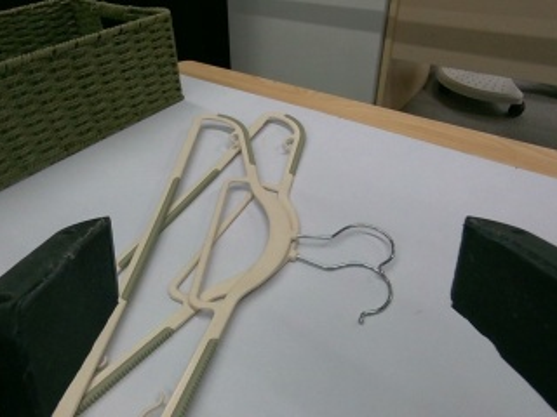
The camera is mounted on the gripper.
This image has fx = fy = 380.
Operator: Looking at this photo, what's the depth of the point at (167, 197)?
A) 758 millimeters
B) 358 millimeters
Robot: B) 358 millimeters
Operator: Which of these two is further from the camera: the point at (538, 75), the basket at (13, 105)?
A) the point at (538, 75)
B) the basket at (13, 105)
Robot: A) the point at (538, 75)
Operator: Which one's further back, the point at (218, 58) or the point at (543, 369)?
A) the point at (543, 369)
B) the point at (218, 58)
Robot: B) the point at (218, 58)
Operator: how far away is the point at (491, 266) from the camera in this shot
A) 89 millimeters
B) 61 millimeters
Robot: A) 89 millimeters
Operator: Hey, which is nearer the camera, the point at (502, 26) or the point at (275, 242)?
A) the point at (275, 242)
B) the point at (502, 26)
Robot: A) the point at (275, 242)
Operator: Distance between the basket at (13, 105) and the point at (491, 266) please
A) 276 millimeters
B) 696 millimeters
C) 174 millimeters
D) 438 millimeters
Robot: D) 438 millimeters
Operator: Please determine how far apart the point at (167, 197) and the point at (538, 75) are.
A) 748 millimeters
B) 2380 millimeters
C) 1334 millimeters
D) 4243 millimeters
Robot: C) 1334 millimeters
